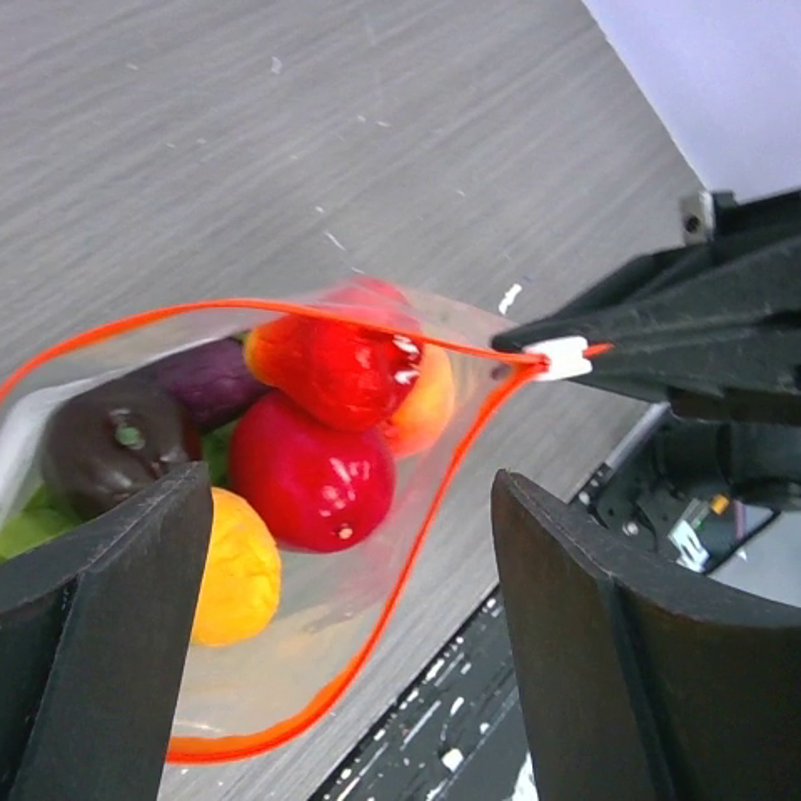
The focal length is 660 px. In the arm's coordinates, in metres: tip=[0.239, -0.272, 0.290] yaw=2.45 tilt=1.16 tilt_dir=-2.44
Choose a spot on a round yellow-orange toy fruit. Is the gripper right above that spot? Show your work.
Round yellow-orange toy fruit: pixel (242, 576)
Where the gripper would land: (239, 511)
Offset right in the image ≈ 0.001 m
Offset up in the image ≈ -0.024 m
Image right, in the arm's axes = (cos(yaw), sin(yaw)) = (cos(2.45), sin(2.45)) = (-0.770, 0.638)
Image up, in the arm's axes = (-sin(yaw), cos(yaw)) = (-0.638, -0.770)
Move = offset right · image right + offset up · image up = 0.001 · (-0.770, 0.638) + (-0.024) · (-0.638, -0.770) = (0.015, 0.019) m
Target = tip + move = (0.239, -0.272) + (0.015, 0.019) = (0.254, -0.253) m
Length of the move = √(0.015² + 0.019²) = 0.024 m
Lined up (within 0.02 m)? 0.024 ≥ 0.02, so no
